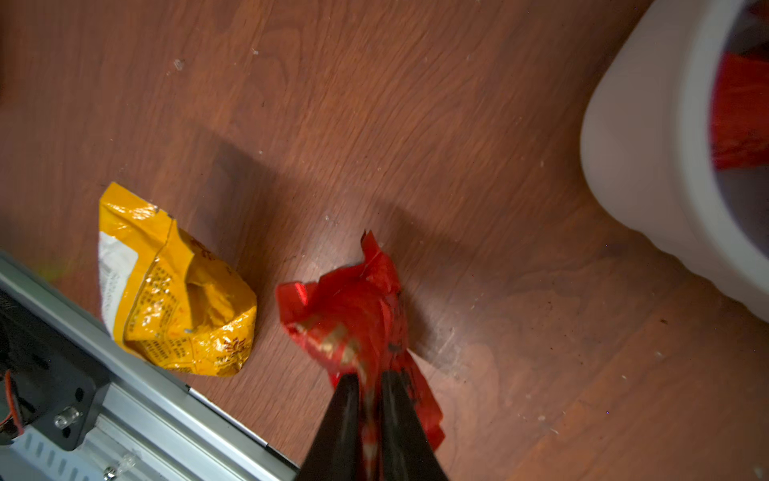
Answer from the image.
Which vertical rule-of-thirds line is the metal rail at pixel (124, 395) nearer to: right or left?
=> left
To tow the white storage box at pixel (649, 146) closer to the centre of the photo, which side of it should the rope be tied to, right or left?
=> left
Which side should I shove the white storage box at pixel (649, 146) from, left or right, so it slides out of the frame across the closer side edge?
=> left
